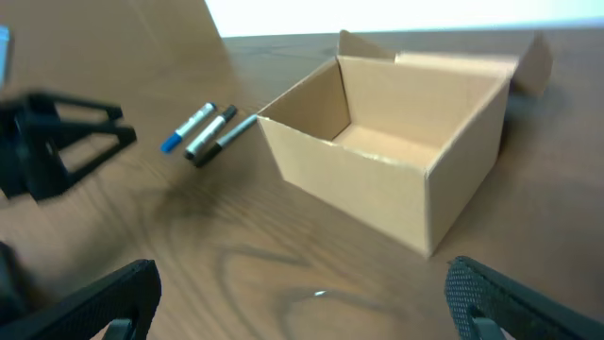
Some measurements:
Left or right: where is the box at x=382, y=128 relative to the jaws?
Answer: Right, as far as I can tell.
Along the gripper's forward direction, how far do the fingertips have left to the box at x=382, y=128 in millimeters?
Answer: 302 millimetres or so.
